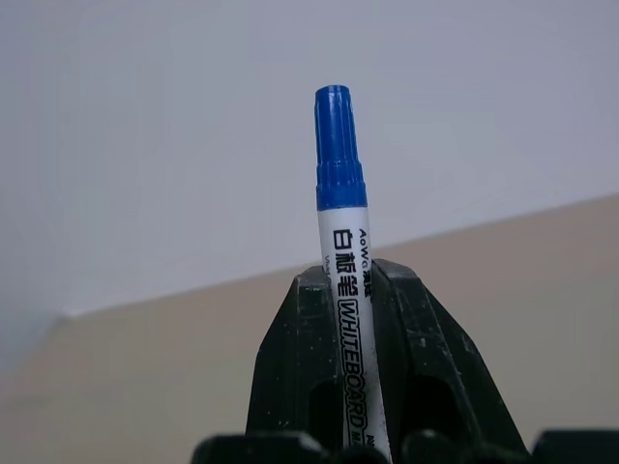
Input: Tell me the distance from the camera to the marker located at [343, 243]. (in cm) Digits only.
Output: 9.1
Input: Tell me the distance from the camera to point [339, 272]. (in cm) Digits only.
Output: 9.1
Input: In the actual world, the marker located at [343, 243] is how far from point [372, 388]? (in cm) Digits only.
Output: 3.5
